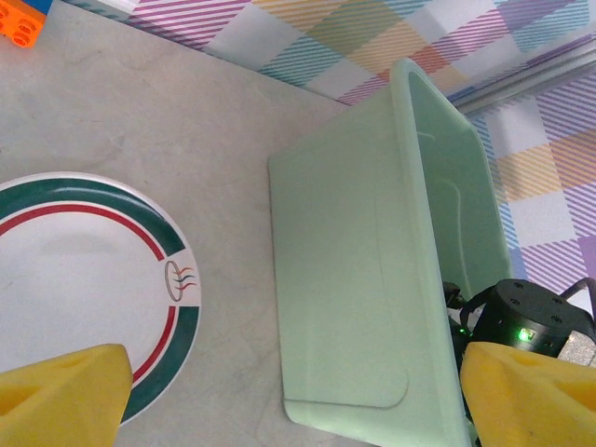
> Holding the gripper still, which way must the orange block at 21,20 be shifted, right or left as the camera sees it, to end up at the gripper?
right
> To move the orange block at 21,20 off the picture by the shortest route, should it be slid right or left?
left
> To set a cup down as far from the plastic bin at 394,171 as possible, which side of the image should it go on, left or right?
left
